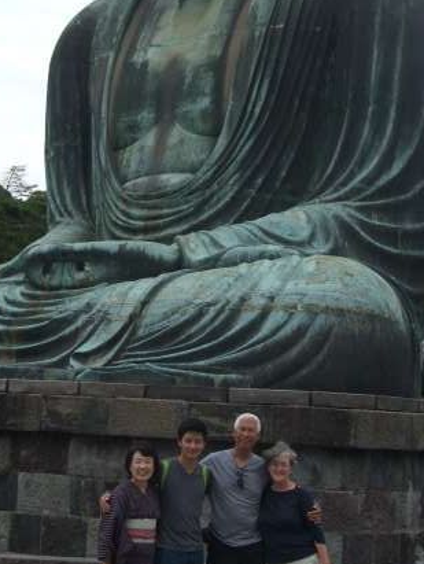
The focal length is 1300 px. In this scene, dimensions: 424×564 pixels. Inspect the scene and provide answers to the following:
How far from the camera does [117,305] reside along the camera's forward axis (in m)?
7.97

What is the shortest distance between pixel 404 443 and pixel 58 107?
4717mm

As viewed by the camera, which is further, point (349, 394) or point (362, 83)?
point (362, 83)

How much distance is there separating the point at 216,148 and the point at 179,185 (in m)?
0.37

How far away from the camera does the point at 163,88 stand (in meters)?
9.66

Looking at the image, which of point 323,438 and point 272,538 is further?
point 323,438

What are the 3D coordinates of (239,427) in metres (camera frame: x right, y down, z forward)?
(0.11, 0.59, 5.28)

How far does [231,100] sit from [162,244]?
4.32 feet

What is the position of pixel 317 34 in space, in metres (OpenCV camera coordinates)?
(0.76, -1.77, 9.27)

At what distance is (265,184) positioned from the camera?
9.13 m

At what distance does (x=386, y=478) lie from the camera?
24.4ft

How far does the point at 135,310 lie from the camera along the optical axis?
25.7 feet

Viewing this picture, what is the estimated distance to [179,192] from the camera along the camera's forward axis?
30.1 feet

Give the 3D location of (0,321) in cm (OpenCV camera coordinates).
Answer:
(-136, 26, 844)

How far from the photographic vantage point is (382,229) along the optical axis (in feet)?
28.8

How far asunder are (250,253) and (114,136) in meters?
2.19

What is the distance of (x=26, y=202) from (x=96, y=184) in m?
24.9

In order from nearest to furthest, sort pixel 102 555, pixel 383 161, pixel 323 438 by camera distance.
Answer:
pixel 102 555 → pixel 323 438 → pixel 383 161

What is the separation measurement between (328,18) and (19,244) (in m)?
22.2

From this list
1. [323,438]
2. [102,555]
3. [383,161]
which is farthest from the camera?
[383,161]

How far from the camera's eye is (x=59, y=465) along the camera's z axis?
23.7 ft

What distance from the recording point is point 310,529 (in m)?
5.28

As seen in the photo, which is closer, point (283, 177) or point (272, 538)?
point (272, 538)
